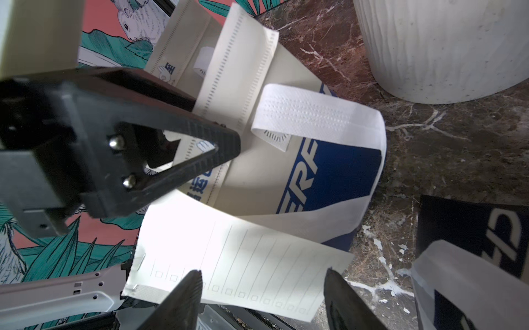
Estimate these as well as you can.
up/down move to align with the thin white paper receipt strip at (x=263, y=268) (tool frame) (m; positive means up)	-0.032
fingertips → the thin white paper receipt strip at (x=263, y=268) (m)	0.042
